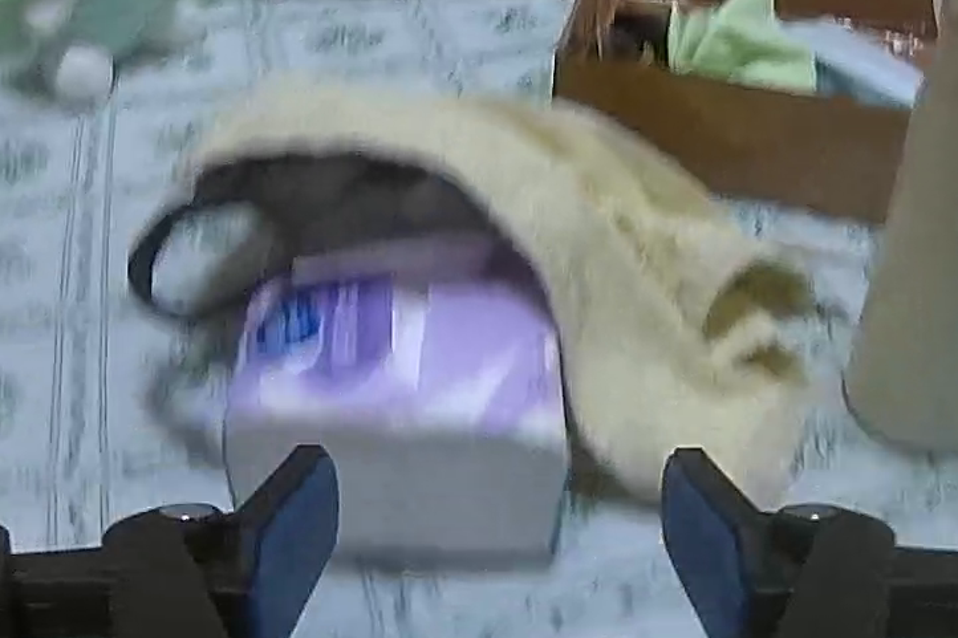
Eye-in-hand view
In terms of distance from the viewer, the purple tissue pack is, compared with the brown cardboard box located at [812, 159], closer.
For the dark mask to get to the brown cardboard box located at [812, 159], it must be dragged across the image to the right.
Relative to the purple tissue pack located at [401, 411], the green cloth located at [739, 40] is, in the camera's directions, 5 in to the right, 5 in up and 7 in forward.
